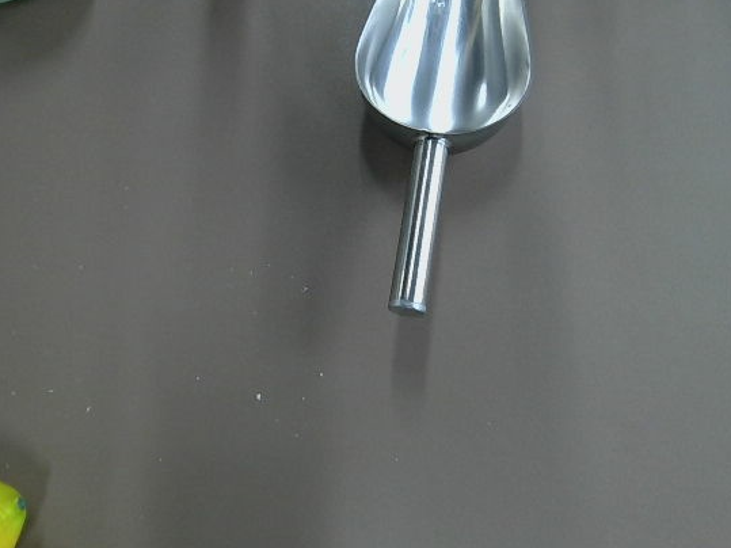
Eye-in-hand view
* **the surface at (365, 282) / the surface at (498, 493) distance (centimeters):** 13.4
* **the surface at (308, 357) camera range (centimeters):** 35.6
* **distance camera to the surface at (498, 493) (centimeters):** 34.2
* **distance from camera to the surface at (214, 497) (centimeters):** 34.4
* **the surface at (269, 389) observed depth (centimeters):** 35.3
